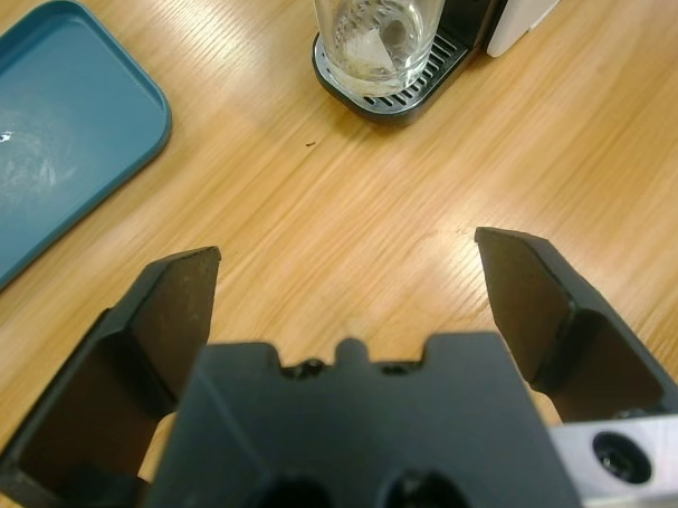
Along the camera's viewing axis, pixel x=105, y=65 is 10.1in out.
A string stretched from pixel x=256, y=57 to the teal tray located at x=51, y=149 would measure 6.4in.
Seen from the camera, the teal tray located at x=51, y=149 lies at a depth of 9.7in.
